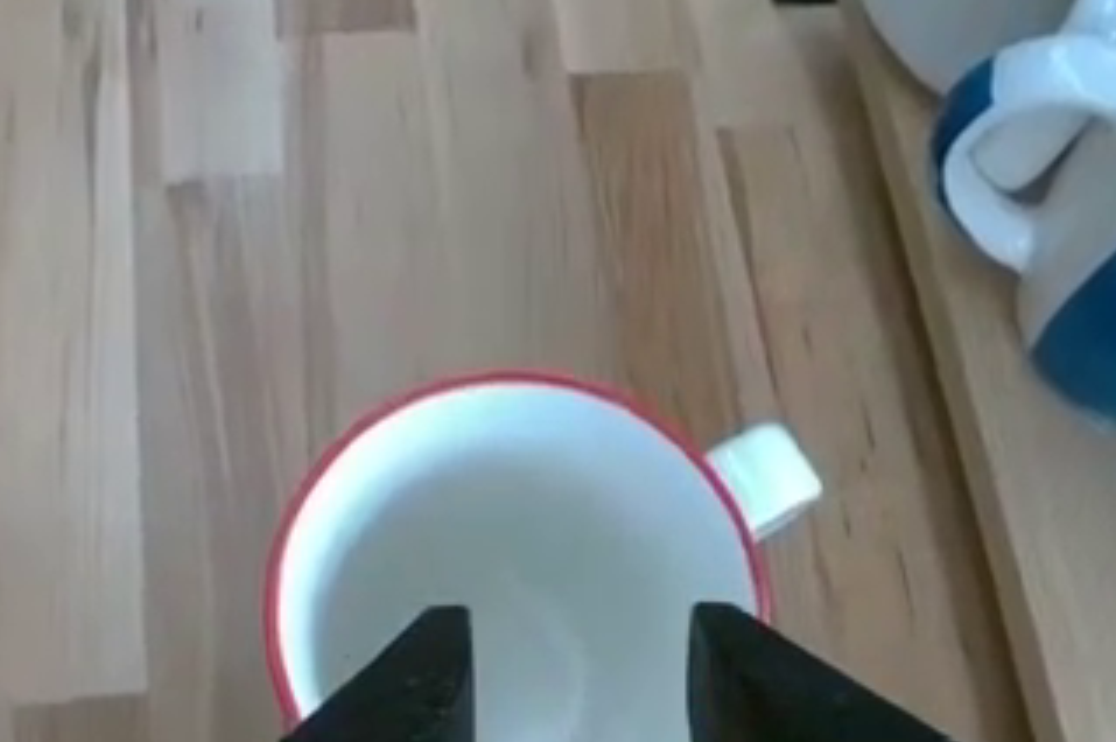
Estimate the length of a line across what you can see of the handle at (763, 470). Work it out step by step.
True span ≈ 1.8 cm
Edge pixels: (743, 435), (793, 519)
Span in the image = sqrt((793 - 743)^2 + (519 - 435)^2) = 98 px
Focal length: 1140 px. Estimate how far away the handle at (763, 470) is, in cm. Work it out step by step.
Depth = focal length * true span / span in the image = 1140 * 1.8 / 98 = 20.9 cm
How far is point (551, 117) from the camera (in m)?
0.34
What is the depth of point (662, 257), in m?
0.33
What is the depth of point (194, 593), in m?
0.29
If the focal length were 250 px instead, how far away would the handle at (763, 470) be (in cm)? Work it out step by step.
Depth = focal length * true span / span in the image = 250 * 1.8 / 98 = 4.6 cm
